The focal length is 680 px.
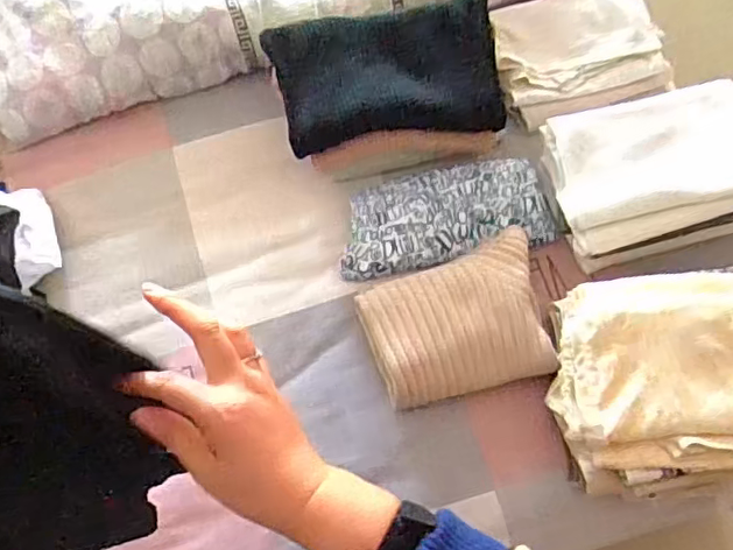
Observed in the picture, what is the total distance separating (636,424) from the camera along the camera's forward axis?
766 mm

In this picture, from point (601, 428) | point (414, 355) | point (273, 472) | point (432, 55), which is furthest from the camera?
point (432, 55)

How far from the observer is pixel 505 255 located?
0.901m

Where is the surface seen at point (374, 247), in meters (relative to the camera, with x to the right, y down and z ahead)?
(0.010, -0.035, 0.929)

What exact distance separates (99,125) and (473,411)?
69.2 cm

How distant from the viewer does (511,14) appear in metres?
1.075

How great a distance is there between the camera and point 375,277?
0.921m

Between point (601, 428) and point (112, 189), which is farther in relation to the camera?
point (112, 189)

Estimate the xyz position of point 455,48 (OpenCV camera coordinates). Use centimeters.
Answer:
(11.5, -29.4, 92.9)

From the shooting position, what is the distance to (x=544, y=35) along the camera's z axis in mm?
1051

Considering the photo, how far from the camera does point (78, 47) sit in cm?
96.0

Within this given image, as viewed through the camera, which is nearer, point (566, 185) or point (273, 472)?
point (273, 472)

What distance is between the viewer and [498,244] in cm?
91.7

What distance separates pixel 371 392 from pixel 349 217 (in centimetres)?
25.8

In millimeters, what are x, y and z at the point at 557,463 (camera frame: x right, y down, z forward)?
(240, 238, 853)

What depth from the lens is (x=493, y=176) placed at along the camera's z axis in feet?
3.155

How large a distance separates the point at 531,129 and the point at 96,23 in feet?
2.043

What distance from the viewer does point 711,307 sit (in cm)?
83.9

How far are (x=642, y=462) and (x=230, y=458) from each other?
0.560 metres

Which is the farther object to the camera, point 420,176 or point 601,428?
point 420,176

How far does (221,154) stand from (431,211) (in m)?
0.322

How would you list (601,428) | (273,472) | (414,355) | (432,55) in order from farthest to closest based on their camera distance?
(432,55), (414,355), (601,428), (273,472)

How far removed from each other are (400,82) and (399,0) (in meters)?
0.148
